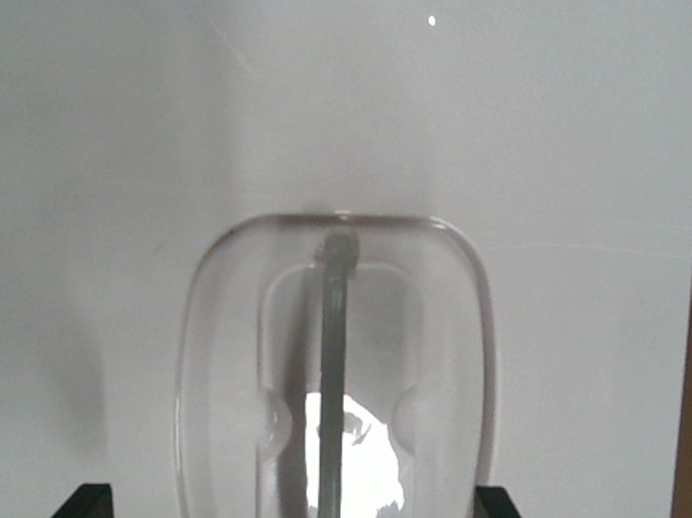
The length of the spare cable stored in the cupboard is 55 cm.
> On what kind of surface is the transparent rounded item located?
A smooth, pale, glossy surface.
> Roughly how far is the spot at (337,441) from the surface at (170,326) in the actual scene (millimeters)?
roughly 60 millimetres
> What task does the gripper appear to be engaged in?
Apparently approaching a clear, rounded fixture.
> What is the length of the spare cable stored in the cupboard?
The spare cable is 55 cm long.
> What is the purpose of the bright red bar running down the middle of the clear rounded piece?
The bar is grey, not red; its purpose is unclear.
> What's the range from the camera to the spot at (337,441) (millimeters)?
It's about 183 millimetres away.
> What is the depth value of the surface at (254,392) (millimeters)?
178 millimetres or so.
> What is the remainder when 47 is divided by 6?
The remainder is 5.
